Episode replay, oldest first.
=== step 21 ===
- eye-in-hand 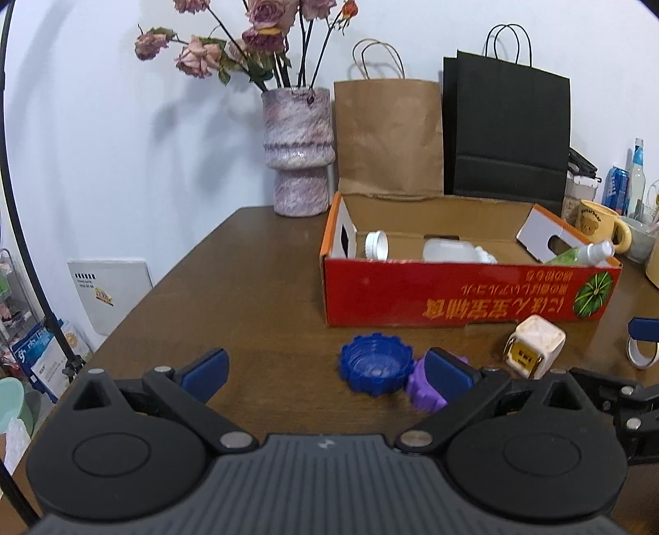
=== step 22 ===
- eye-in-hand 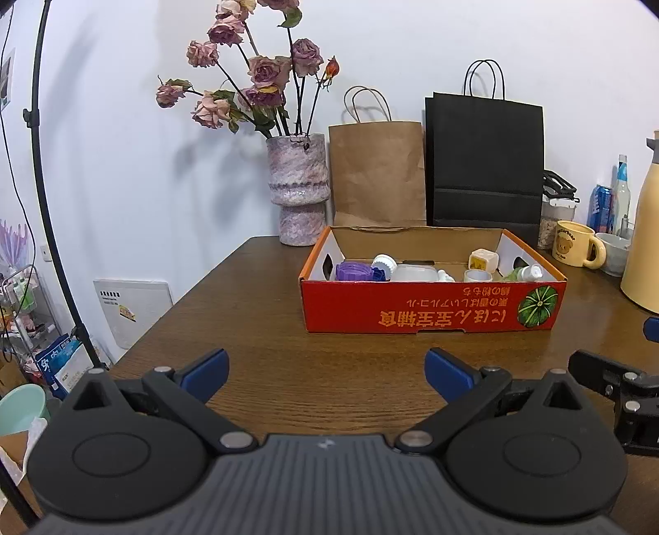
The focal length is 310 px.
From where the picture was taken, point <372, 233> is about fifty-four centimetres away.
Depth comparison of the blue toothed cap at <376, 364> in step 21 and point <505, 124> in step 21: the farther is point <505, 124> in step 21.
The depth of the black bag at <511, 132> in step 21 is forty-five centimetres.
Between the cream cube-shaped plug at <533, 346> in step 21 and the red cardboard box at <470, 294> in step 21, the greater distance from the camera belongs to the red cardboard box.
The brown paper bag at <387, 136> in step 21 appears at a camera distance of fifty-three centimetres.
